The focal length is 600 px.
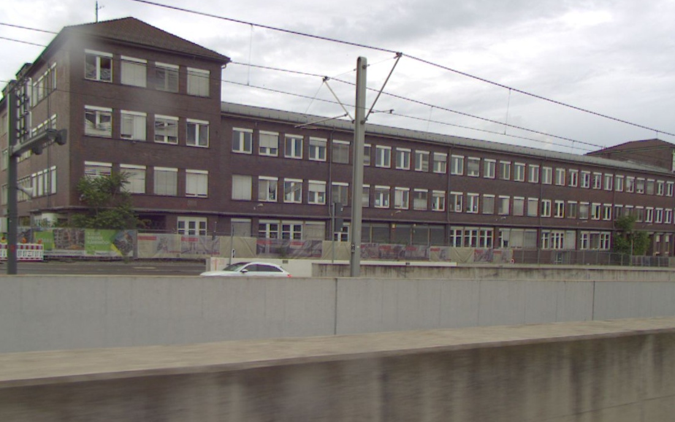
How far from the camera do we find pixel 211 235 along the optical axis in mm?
42038

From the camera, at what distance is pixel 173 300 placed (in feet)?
37.9

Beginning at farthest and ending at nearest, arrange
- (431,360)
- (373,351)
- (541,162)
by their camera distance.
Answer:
(541,162) → (431,360) → (373,351)

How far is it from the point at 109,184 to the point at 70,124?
15.9 feet

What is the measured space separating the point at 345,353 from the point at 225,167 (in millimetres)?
37665

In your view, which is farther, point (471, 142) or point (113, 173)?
point (471, 142)

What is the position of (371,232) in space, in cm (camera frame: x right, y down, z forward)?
(321, 201, 6036)

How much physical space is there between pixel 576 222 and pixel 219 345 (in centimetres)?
7777

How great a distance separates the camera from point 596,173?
85.7 meters

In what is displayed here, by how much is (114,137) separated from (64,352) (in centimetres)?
3576

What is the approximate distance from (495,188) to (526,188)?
18.7 ft

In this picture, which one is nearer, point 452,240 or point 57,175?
point 57,175

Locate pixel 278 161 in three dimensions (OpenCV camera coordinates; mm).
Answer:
(-5304, -4188, 53524)

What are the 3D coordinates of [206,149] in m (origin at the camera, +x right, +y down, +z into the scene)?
(-10.54, -4.79, 48.00)

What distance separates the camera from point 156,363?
11.3m

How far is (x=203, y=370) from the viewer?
470 inches

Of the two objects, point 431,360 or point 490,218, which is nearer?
point 431,360

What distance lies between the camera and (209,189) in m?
48.2

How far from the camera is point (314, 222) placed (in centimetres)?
5605

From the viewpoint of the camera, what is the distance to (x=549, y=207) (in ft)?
259

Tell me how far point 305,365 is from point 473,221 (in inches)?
2312

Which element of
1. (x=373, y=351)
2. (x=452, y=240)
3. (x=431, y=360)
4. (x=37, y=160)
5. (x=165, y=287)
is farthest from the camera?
(x=452, y=240)

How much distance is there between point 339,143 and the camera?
58.0m
